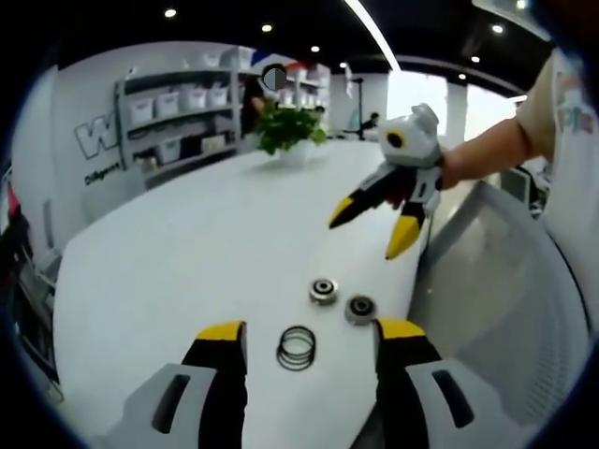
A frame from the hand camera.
<question>How much distance separates the camera from the spot at (184,121)?</question>
<answer>About 190 centimeters</answer>
<question>Is it the case that the spot at (159,145) lies farther from the camera than the spot at (207,208)?</question>
<answer>Yes</answer>
<question>What's the depth of the spot at (174,96) in this frame?</question>
<answer>About 136 centimeters</answer>
<question>From the spot at (239,152), how far is the spot at (363,247)?</question>
<answer>About 238 centimeters</answer>
<question>Estimate the camera's range to the spot at (363,247).</question>
<answer>About 38 centimeters</answer>
<question>Would the spot at (239,152) be more than 400 centimeters from the camera in this shot?</question>
<answer>No</answer>
<question>what's the real distance the spot at (184,121) to the spot at (159,145)</question>
<answer>About 58 centimeters</answer>
